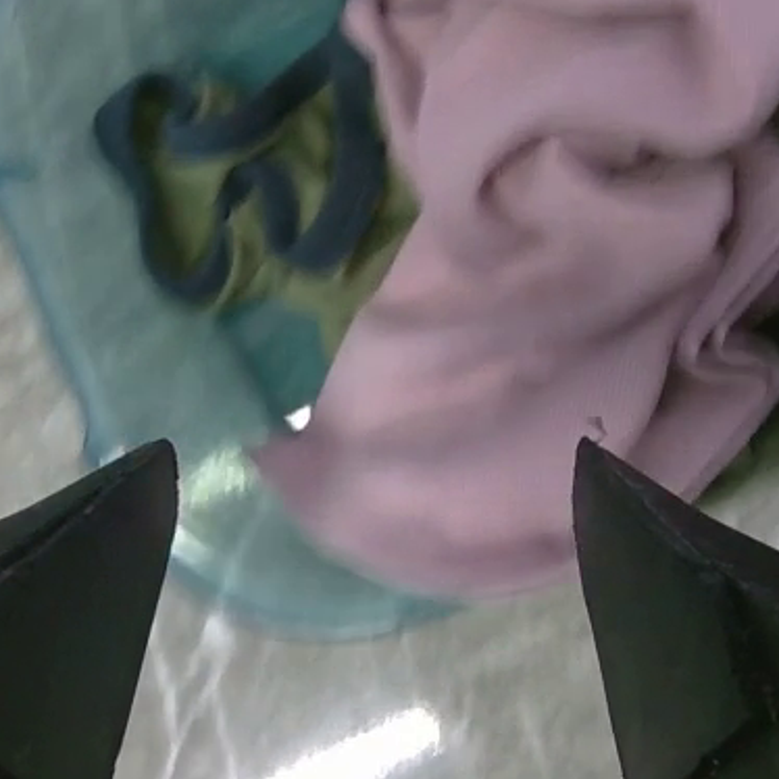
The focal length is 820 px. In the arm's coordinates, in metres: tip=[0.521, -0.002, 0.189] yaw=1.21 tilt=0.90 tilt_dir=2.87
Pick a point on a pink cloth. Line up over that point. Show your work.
Pink cloth: at (584, 34)
Where the gripper would land: (423, 428)
Gap right in the image ≈ 0.044 m
Gap up in the image ≈ 0.101 m
Image right, in the arm's axes = (cos(yaw), sin(yaw)) = (cos(1.21), sin(1.21)) = (0.353, 0.936)
Image up, in the arm's axes = (-sin(yaw), cos(yaw)) = (-0.936, 0.353)
Move = gap right × image right + gap up × image up = 0.044 × (0.353, 0.936) + 0.101 × (-0.936, 0.353) = (-0.079, 0.077) m
Goal = tip + move = (0.521, -0.002) + (-0.079, 0.077) = (0.442, 0.075) m
Length of the move = √((-0.079)² + 0.077²) = 0.110 m
Lined up to begin with (within 0.02 m)? 0.110 ≥ 0.02, so no
